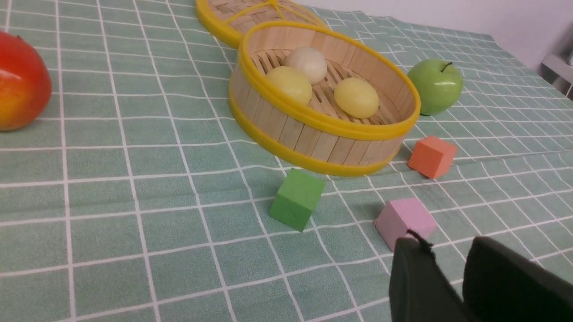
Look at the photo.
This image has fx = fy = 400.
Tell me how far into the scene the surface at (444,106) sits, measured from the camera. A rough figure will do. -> Its depth is about 56 centimetres.
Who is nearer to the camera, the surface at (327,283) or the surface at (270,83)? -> The surface at (327,283) is nearer the lens.
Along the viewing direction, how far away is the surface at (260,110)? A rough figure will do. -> Around 40 centimetres.
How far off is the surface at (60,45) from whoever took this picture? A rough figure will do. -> Roughly 43 centimetres from the viewpoint.
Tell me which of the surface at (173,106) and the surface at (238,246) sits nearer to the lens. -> The surface at (238,246) sits closer.
